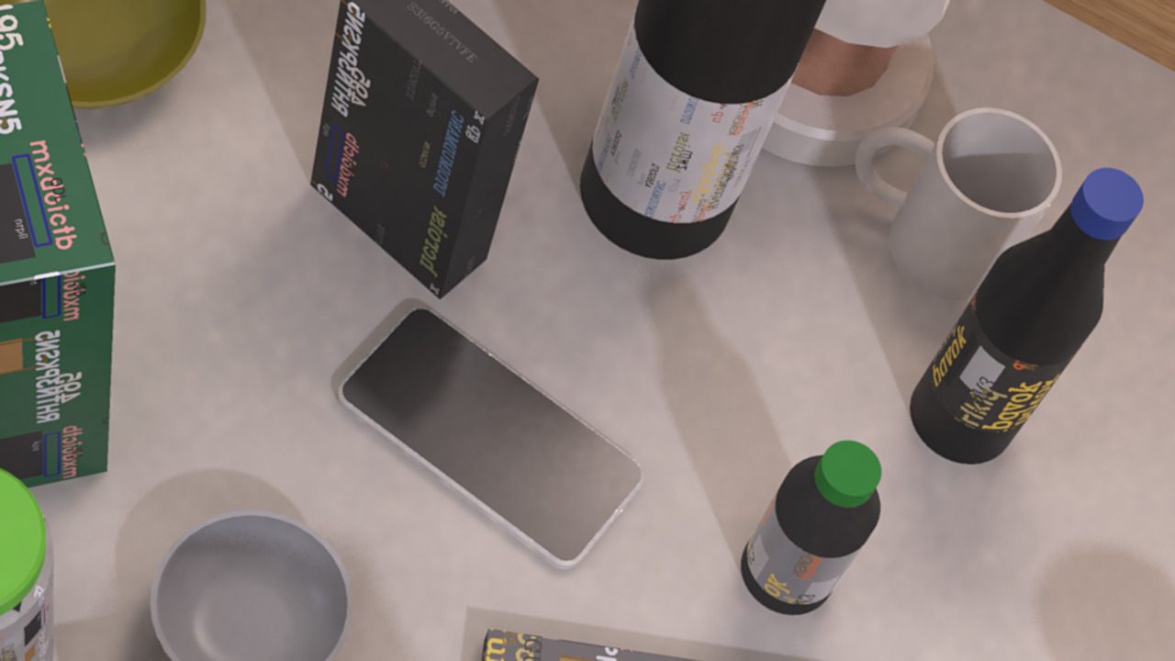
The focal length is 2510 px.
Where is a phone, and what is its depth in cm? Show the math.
Pixel: (491, 437)
Opposite edges: (374, 348), (609, 524)
Size in the image = √((609 − 374)² + (524 − 348)²) = 294 px
Physical size ≈ 15.6 cm
Depth = focal length × physical size ÷ size in the image = 2510 × 15.6 ÷ 294 = 133.2 cm
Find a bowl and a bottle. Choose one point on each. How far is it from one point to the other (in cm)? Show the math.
Bowl: pixel (251, 592), depth ≈ 125.2 cm
Bottle: pixel (1023, 326), depth ≈ 124.8 cm
Difference across the image ≈ 40.7 cm
Depth difference = 125.2 − 124.8 = 0.4 cm
Straight-line distance = √(difference across the image² + depth difference²) = √(40.7² + 0.4²) = 40.7 cm
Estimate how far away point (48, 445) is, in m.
1.227
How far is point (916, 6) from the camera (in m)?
1.314
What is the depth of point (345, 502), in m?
1.290
